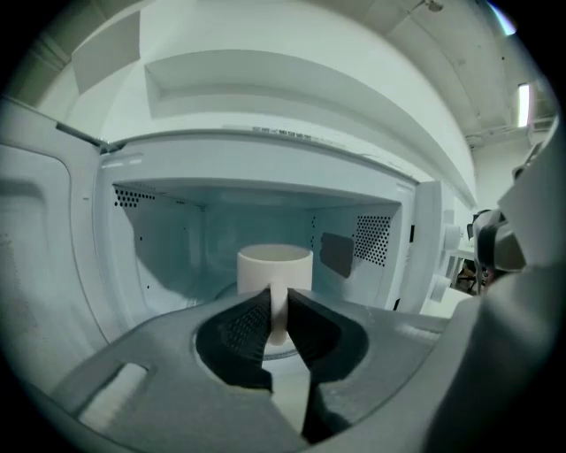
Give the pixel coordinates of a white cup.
column 275, row 266
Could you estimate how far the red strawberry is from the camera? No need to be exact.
not in view
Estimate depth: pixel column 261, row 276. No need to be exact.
about 11 centimeters
